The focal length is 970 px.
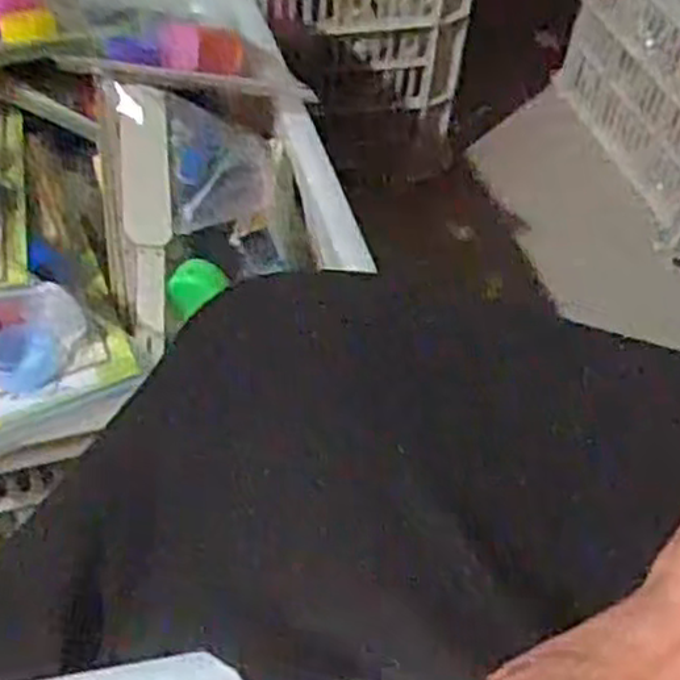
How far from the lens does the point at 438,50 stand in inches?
36.94

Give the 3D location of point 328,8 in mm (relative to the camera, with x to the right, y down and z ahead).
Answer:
(-11, -297, 867)

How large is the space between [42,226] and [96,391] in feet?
0.361

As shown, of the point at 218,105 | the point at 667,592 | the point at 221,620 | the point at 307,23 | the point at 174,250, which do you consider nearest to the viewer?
the point at 667,592

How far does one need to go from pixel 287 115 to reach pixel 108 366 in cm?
20.9

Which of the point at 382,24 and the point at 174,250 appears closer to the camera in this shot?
the point at 174,250

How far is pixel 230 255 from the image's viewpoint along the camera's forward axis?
545 millimetres

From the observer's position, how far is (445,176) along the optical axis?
103.5 cm

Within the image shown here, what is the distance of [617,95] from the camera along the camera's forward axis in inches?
40.56

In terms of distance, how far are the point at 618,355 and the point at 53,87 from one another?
0.368m

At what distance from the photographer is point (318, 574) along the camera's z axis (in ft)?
1.205

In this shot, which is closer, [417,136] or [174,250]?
[174,250]

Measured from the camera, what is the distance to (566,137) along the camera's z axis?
1.096m

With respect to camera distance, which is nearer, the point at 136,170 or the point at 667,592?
the point at 667,592

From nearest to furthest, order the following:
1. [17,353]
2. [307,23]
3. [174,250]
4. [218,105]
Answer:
[17,353] < [174,250] < [218,105] < [307,23]

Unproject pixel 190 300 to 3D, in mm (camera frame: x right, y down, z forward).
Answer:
(-81, -21, 519)

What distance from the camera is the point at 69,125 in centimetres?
55.5

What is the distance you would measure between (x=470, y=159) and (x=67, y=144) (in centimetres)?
56.9

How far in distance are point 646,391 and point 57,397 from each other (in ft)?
0.902

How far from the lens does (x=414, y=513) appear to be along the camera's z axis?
0.360 m

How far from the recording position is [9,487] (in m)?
0.504

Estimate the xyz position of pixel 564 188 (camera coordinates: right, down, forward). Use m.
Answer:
(0.253, -0.171, 1.109)

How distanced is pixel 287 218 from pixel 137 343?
0.127 meters
